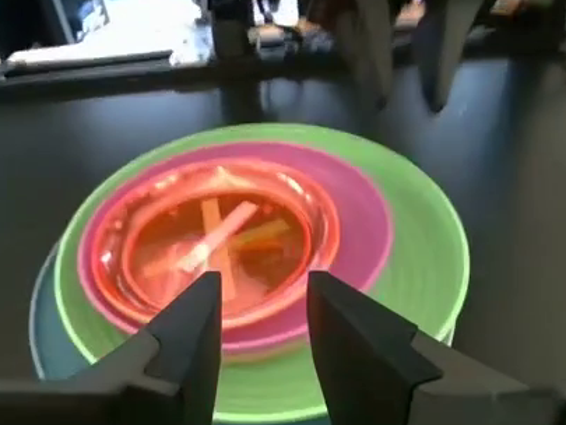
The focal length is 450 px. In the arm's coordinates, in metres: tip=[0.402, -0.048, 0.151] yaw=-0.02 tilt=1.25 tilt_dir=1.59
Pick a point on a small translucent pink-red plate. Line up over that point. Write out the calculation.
Small translucent pink-red plate: pixel (217, 239)
Where the gripper would land: below the picture
Error right in the picture ≈ -0.029 m
Error up in the picture ≈ 0.155 m
Picture right, in the arm's axes = (cos(yaw), sin(yaw)) = (cos(-0.02), sin(-0.02)) = (1.000, -0.020)
Picture up, in the arm's axes = (-sin(yaw), cos(yaw)) = (0.020, 1.000)
Move = error right × picture right + error up × picture up = -0.029 × (1.000, -0.020) + 0.155 × (0.020, 1.000) = (-0.026, 0.156) m
Goal = tip + move = (0.402, -0.048) + (-0.026, 0.156) = (0.376, 0.108) m
Distance to move = √((-0.026)² + 0.156²) = 0.158 m
Lined up before the move (within 0.02 m)? 0.158 ≥ 0.02, so no
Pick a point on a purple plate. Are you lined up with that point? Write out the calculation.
Purple plate: pixel (364, 213)
Where the gripper would land: below the picture
Error right in the picture ≈ 0.064 m
Error up in the picture ≈ 0.139 m
Picture right, in the arm's axes = (cos(yaw), sin(yaw)) = (cos(-0.02), sin(-0.02)) = (1.000, -0.020)
Picture up, in the arm's axes = (-sin(yaw), cos(yaw)) = (0.020, 1.000)
Move = error right × picture right + error up × picture up = 0.064 × (1.000, -0.020) + 0.139 × (0.020, 1.000) = (0.067, 0.138) m
Goal = tip + move = (0.402, -0.048) + (0.067, 0.138) = (0.469, 0.090) m
Distance to move = √(0.067² + 0.138²) = 0.153 m
Lined up (within 0.02 m)? 0.153 ≥ 0.02, so no
